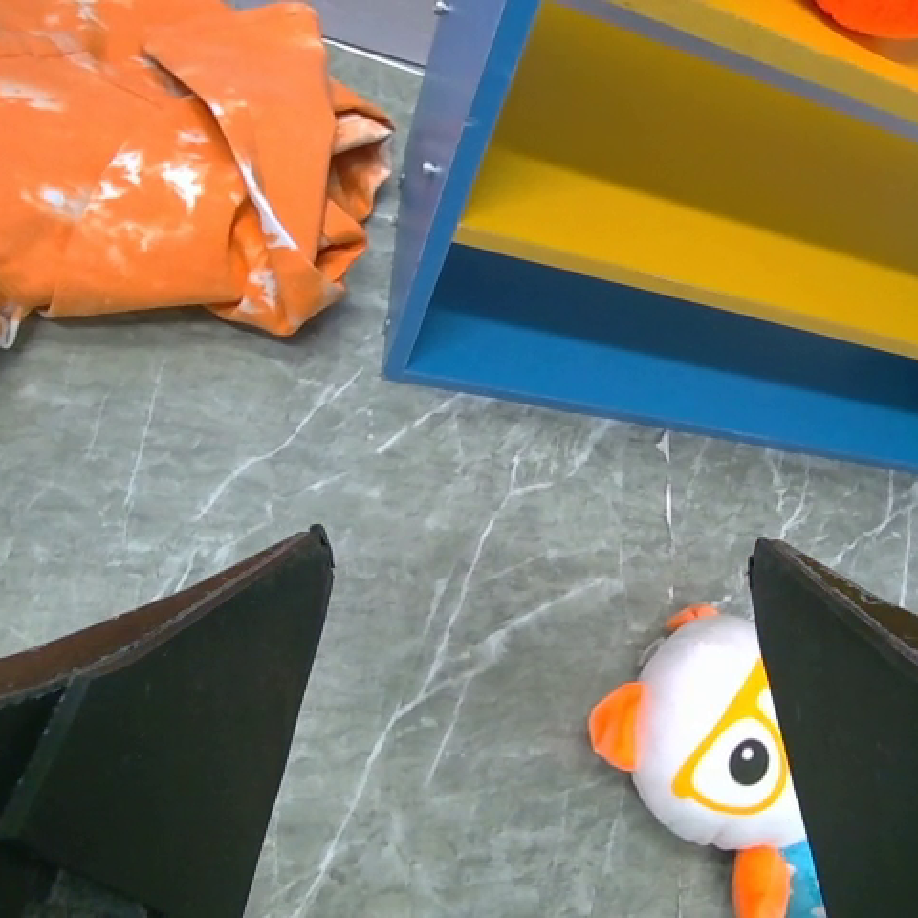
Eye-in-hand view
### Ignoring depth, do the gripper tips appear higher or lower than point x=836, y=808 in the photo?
The gripper tips are higher in the photo.

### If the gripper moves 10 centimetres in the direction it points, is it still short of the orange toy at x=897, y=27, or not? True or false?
true

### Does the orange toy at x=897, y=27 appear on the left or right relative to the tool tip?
Looks like right.

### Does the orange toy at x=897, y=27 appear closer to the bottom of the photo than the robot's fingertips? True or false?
False.

